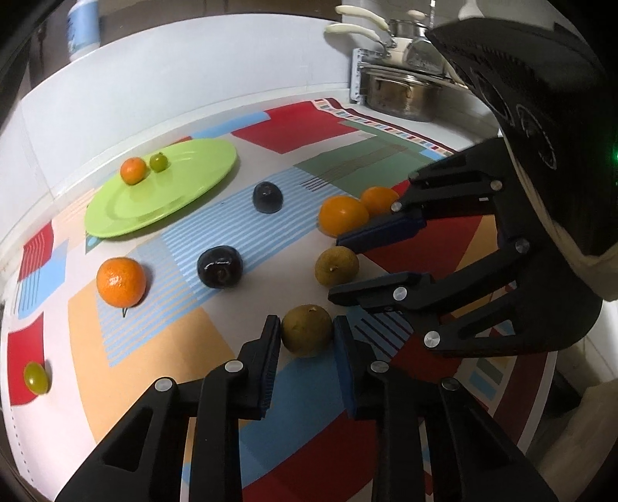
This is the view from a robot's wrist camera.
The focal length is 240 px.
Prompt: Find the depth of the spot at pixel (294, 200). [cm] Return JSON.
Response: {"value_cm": 21.6}

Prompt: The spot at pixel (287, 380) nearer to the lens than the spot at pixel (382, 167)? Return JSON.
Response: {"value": true}

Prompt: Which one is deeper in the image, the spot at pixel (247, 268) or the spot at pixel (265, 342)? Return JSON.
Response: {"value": "spot at pixel (247, 268)"}

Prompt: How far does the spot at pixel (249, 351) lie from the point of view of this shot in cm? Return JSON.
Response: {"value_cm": 9.0}

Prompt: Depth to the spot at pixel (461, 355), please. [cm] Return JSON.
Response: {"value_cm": 7.1}

